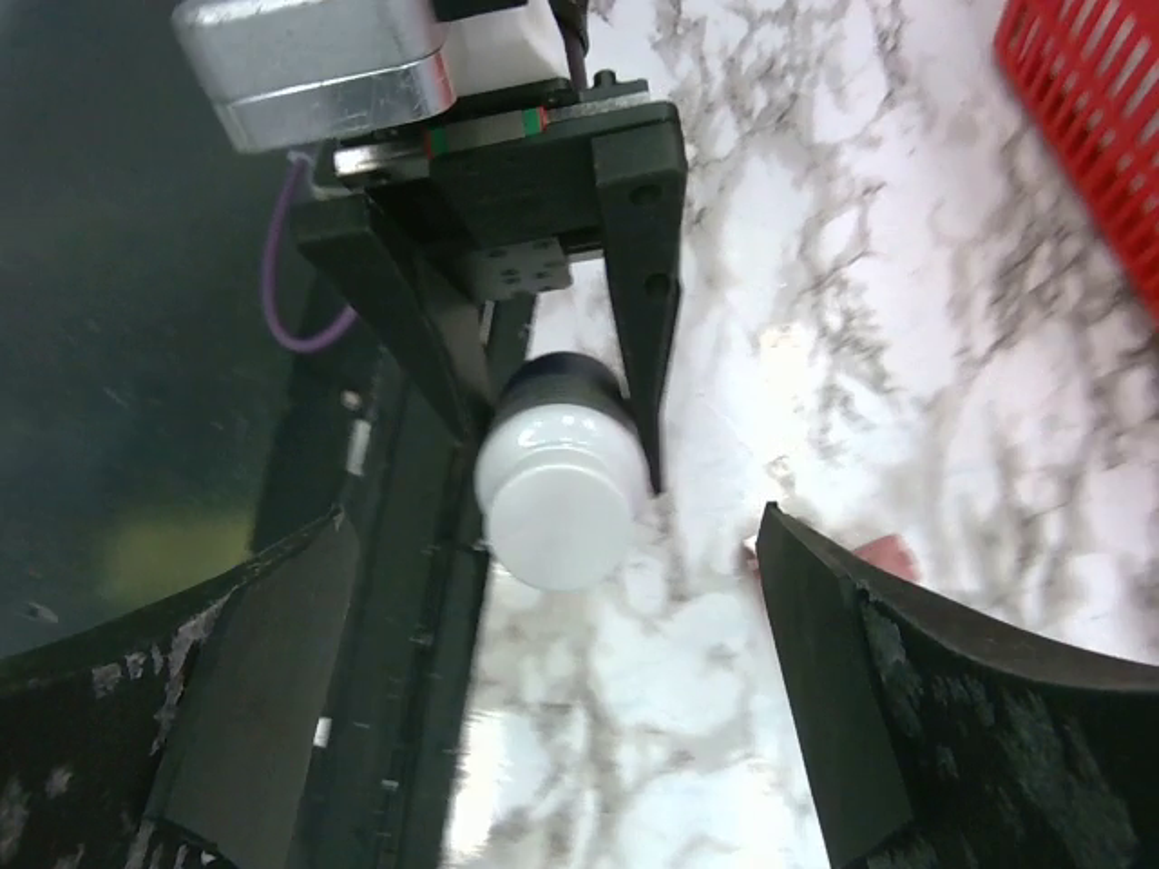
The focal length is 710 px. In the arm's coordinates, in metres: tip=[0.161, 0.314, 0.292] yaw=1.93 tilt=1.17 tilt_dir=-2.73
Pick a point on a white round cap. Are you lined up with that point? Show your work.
White round cap: at (562, 469)
Spot straight below the gripper: (582, 558)
Offset right in the image: about -0.002 m
Offset up in the image: about 0.020 m
Image right, in the arm's axes = (cos(yaw), sin(yaw)) = (cos(1.93), sin(1.93)) = (-0.352, 0.936)
Image up, in the arm's axes = (-sin(yaw), cos(yaw)) = (-0.936, -0.352)
Move = offset right * image right + offset up * image up = -0.002 * (-0.352, 0.936) + 0.020 * (-0.936, -0.352) = (-0.018, -0.009) m
Goal = tip + move = (0.161, 0.314) + (-0.018, -0.009) = (0.143, 0.305) m
Length of the move = sqrt((-0.018)^2 + (-0.009)^2) = 0.02012 m
Lined up (within 0.02 m)? 0.02012 >= 0.02, so no
